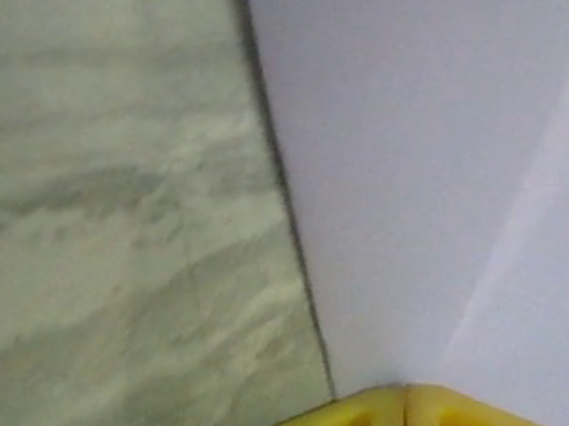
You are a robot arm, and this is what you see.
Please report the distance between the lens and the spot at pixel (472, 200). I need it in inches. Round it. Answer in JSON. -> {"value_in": 4}
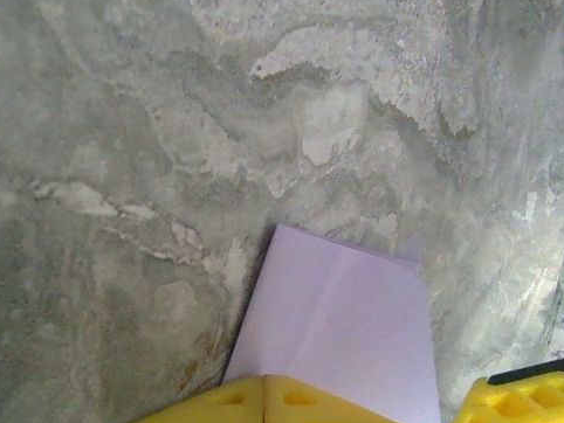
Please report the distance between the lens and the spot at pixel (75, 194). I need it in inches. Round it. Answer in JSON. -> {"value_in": 2}
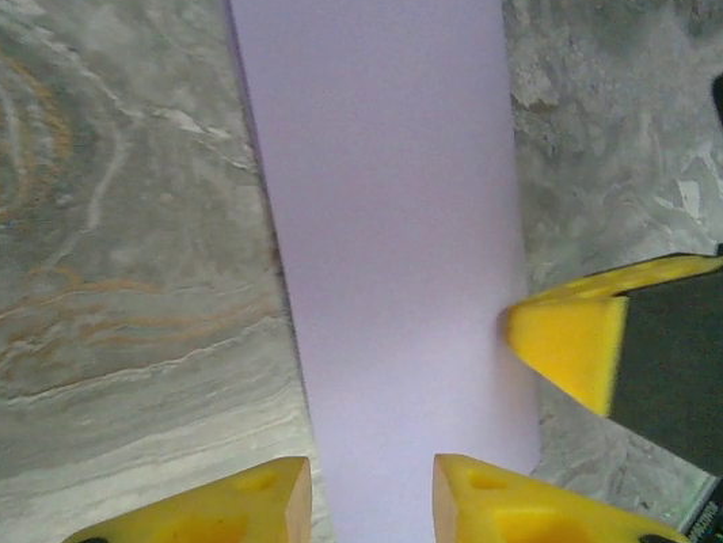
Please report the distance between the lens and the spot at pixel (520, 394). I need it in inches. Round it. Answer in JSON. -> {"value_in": 8}
